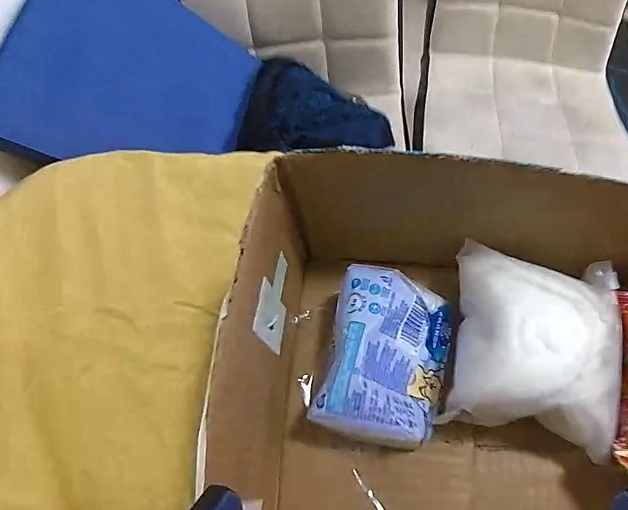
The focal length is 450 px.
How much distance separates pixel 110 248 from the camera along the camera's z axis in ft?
1.13

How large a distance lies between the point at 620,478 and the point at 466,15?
851 mm

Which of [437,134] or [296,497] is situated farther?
[437,134]

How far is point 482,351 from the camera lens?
213 mm

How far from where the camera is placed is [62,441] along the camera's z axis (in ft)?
0.90

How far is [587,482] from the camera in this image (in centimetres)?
20.8

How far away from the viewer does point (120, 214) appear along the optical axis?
36.2 cm

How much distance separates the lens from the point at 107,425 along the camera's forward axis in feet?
0.91

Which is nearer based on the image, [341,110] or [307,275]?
[307,275]

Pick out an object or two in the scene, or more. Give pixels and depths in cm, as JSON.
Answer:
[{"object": "blue-white tissue pack", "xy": [381, 364], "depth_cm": 23.1}, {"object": "blue mat", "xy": [104, 49], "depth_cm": 48.1}, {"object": "white soft bag", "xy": [532, 345], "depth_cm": 20.1}]

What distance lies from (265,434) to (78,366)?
171 millimetres

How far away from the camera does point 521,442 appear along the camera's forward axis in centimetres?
22.9

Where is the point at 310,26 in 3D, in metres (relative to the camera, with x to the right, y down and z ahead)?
(-0.028, -0.402, 0.720)

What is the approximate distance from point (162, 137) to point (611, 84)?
1.27 m

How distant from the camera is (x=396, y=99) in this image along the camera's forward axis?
2.635 feet

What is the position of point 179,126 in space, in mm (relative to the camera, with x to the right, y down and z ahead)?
(-195, -186, 606)

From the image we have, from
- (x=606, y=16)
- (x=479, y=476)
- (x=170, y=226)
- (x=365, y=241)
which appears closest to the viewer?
(x=479, y=476)

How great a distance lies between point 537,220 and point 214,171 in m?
0.25
